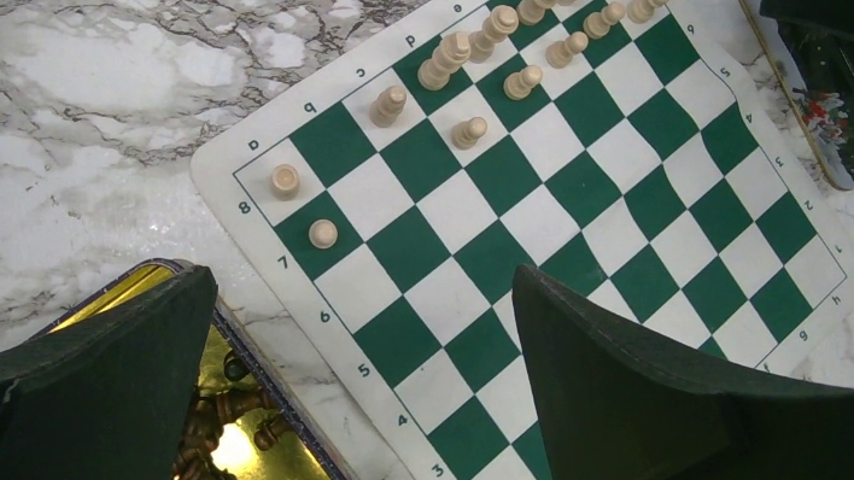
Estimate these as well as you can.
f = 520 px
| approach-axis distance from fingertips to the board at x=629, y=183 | 144 millimeters |
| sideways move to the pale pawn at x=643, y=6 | right 174 millimeters |
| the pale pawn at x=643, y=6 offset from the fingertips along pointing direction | 232 millimeters |
